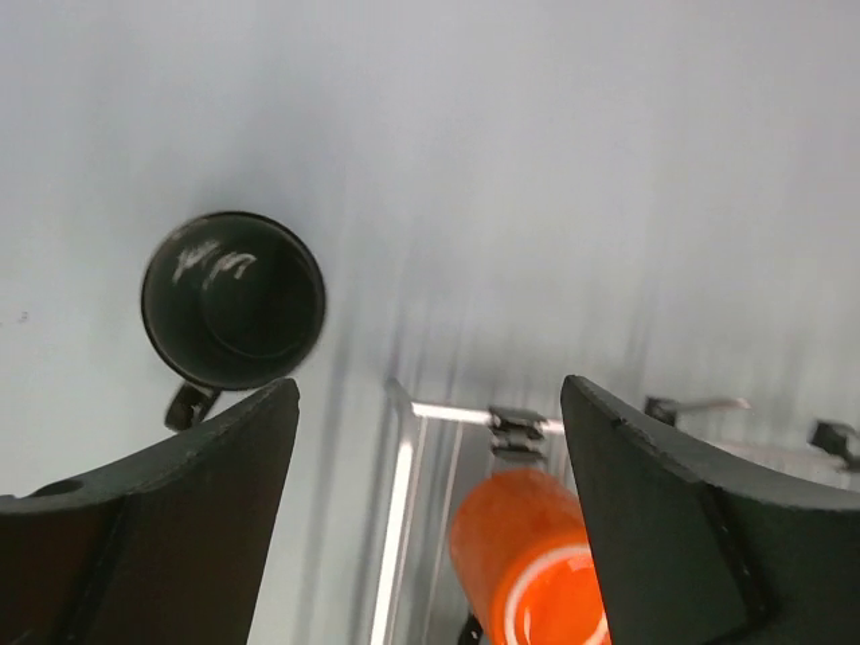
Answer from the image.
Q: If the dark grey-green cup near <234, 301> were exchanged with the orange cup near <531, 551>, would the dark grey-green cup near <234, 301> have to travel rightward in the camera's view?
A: Yes.
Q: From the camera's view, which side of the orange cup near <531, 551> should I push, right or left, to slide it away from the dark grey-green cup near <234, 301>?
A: Left.
